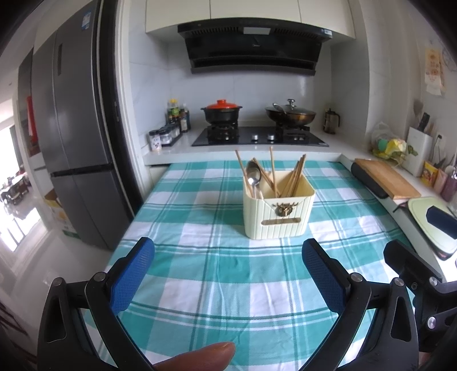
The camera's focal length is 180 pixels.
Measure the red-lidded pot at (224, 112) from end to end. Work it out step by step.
Physical size ≈ 21.5 cm
Opposite edges: (205, 120), (239, 105)
Apparent size = √((239 - 205)² + (120 - 105)²) = 37 px
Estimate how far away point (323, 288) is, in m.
0.075
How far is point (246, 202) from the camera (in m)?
0.389
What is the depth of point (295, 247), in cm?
39.3
